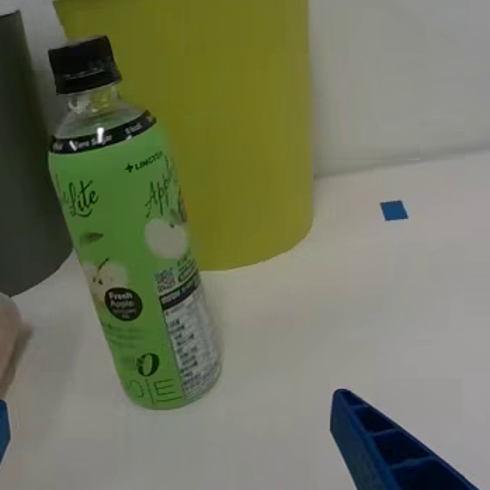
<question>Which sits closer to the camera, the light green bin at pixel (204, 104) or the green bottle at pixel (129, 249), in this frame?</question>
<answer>The green bottle.</answer>
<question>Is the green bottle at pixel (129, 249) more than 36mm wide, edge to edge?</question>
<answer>Yes.</answer>
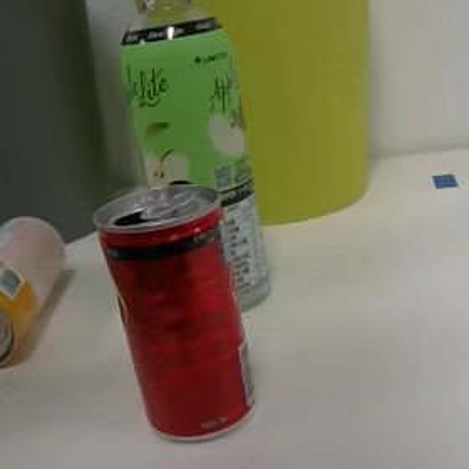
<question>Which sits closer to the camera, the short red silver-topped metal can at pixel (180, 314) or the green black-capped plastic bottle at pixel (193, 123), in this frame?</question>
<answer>The short red silver-topped metal can.</answer>
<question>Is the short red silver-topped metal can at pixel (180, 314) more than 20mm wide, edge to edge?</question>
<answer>Yes.</answer>
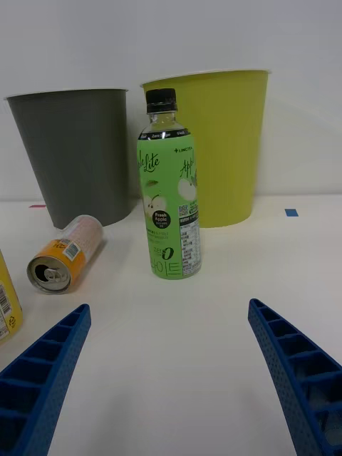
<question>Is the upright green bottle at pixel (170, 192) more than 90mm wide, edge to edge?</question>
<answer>No.</answer>
